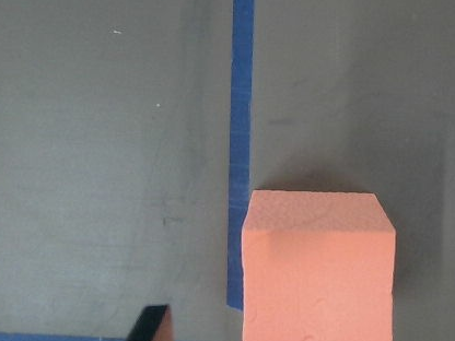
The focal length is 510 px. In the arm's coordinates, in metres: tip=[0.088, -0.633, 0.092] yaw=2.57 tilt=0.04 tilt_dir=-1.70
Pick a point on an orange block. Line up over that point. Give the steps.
Orange block: pixel (318, 249)
Going straight down, the gripper lands at: (319, 277)
Offset right in the image ≈ 0.000 m
Offset up in the image ≈ 0.012 m
Image right, in the arm's axes = (cos(yaw), sin(yaw)) = (cos(2.57), sin(2.57)) = (-0.841, 0.541)
Image up, in the arm's axes = (-sin(yaw), cos(yaw)) = (-0.541, -0.841)
Move = offset right × image right + offset up × image up = 0.000 × (-0.841, 0.541) + 0.012 × (-0.541, -0.841) = (-0.006, -0.010) m
Goal = tip + move = (0.088, -0.633) + (-0.006, -0.010) = (0.082, -0.643) m
Length of the move = √((-0.006)² + (-0.010)²) = 0.012 m
Lined up to begin with (within 0.02 m)? 0.012 < 0.02, so yes
